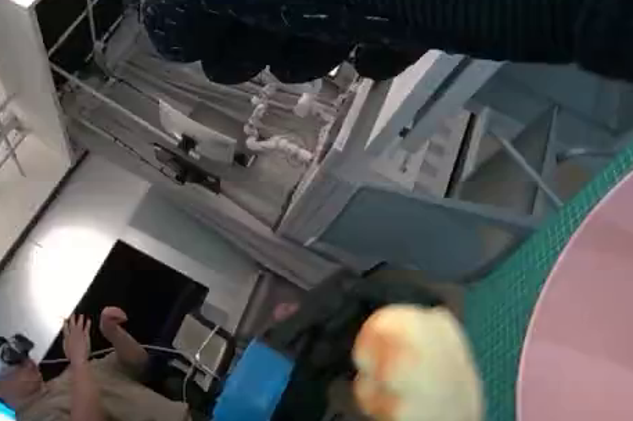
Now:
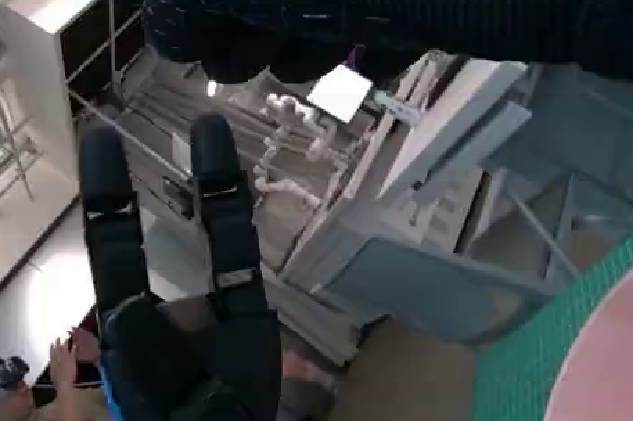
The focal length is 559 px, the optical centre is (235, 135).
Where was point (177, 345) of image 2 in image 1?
moved
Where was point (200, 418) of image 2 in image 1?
moved
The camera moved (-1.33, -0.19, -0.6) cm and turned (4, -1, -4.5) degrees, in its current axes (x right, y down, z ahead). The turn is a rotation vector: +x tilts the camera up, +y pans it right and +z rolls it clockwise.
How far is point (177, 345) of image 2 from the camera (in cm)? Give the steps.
Match in image 1: it moved, so can't triangulate
Depth ~ 19.9 cm
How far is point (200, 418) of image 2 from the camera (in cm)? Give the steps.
Match in image 1: it moved, so can't triangulate
Depth ~ 18.5 cm
